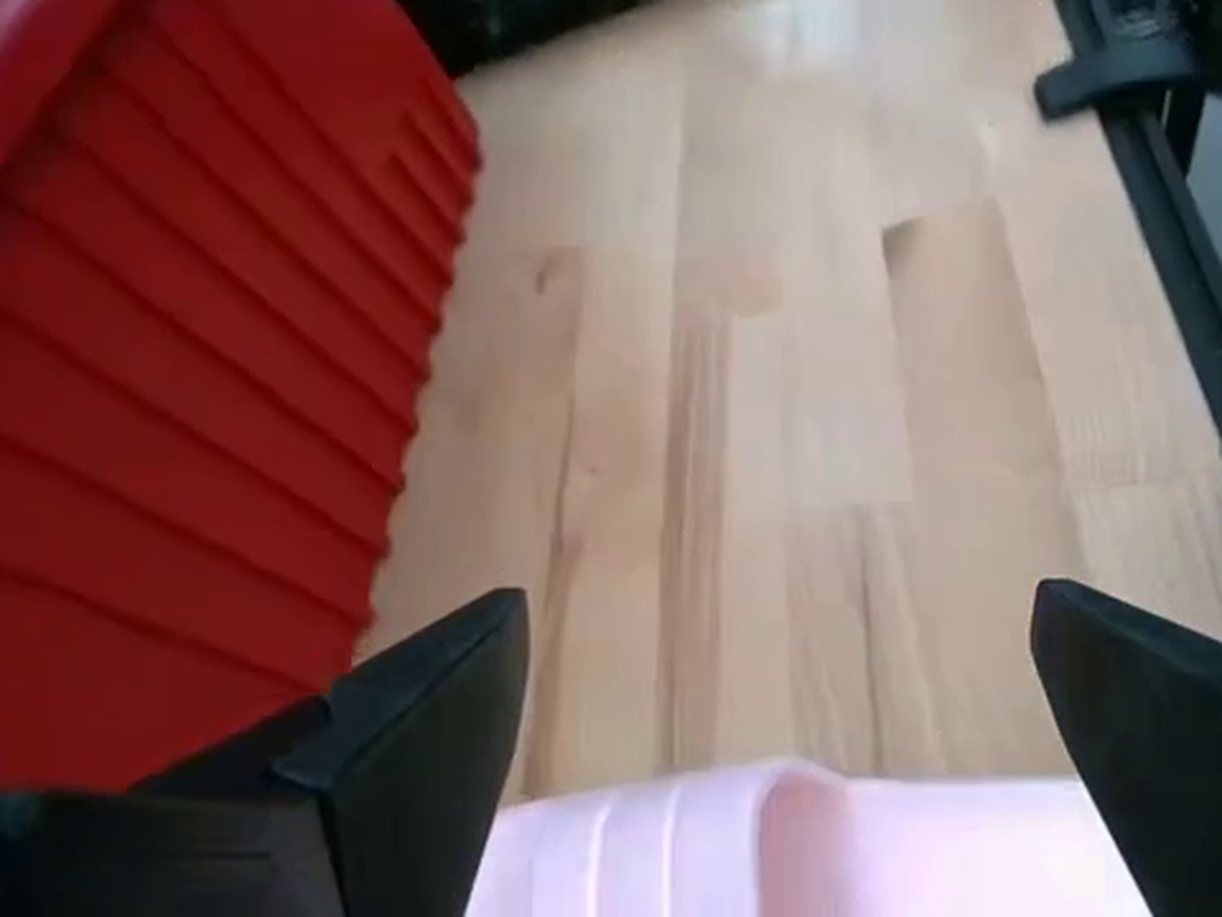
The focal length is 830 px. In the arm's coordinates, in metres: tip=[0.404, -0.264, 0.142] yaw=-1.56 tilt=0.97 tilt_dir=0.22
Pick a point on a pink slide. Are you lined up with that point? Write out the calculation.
Pink slide: pixel (813, 844)
Spot straight below the gripper: (890, 802)
Error right in the picture: about -0.019 m
Error up in the picture: about -0.010 m
Picture right, in the arm's axes = (cos(yaw), sin(yaw)) = (cos(-1.56), sin(-1.56)) = (0.011, -1.000)
Picture up, in the arm's axes = (-sin(yaw), cos(yaw)) = (1.000, 0.011)
Move = error right * picture right + error up * picture up = -0.019 * (0.011, -1.000) + (-0.010) * (1.000, 0.011) = (-0.010, 0.019) m
Goal = tip + move = (0.404, -0.264) + (-0.010, 0.019) = (0.394, -0.245) m
Distance to move = sqrt((-0.010)^2 + 0.019^2) = 0.021 m
Lined up (within 0.02 m)? 0.021 >= 0.02, so no
